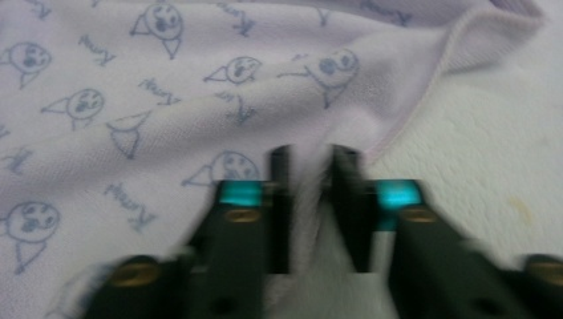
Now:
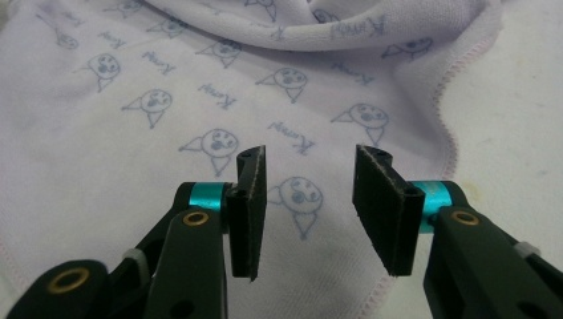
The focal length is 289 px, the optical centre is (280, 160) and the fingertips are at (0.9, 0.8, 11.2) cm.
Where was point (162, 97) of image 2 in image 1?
[93, 99]
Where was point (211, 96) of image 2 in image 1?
[152, 94]
